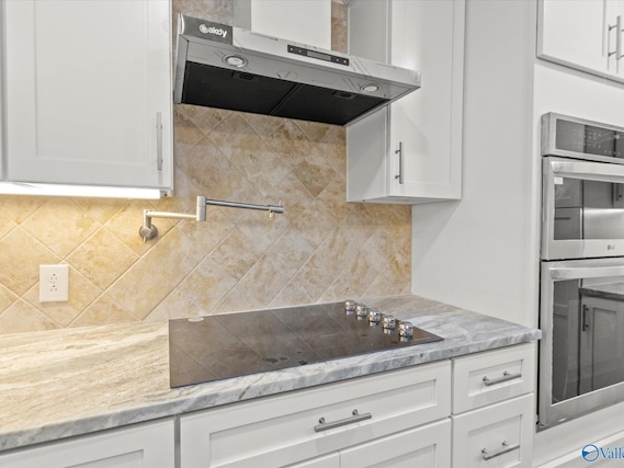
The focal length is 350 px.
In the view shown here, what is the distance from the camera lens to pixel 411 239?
1.86 m

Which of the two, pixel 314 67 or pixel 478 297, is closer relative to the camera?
pixel 314 67

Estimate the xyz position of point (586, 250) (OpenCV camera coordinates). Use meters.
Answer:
(1.02, 0.06, 1.36)

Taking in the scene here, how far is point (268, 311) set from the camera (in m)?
1.47

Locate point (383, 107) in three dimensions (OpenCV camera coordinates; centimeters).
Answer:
(28, -49, 139)

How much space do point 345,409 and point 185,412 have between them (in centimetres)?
42

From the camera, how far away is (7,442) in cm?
62

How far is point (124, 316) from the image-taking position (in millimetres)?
1265

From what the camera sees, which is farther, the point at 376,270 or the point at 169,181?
the point at 376,270

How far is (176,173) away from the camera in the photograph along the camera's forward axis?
4.38 ft

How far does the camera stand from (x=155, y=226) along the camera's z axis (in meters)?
1.31

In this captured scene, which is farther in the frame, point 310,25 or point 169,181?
point 310,25

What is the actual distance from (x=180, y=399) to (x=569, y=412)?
4.61 feet

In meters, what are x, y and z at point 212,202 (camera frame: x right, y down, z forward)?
(-0.36, -0.11, 1.24)

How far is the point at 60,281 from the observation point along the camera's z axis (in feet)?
3.81

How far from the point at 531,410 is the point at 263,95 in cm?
147

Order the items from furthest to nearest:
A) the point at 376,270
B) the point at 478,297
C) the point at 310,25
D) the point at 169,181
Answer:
the point at 376,270 > the point at 478,297 > the point at 310,25 > the point at 169,181

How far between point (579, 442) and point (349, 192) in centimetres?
139

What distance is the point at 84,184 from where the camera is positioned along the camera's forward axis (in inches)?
36.4

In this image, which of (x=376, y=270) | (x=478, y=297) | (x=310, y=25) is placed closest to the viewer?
(x=310, y=25)

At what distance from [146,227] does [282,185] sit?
0.58 metres

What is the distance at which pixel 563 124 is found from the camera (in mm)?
1302

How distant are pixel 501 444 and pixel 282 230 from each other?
1108 mm
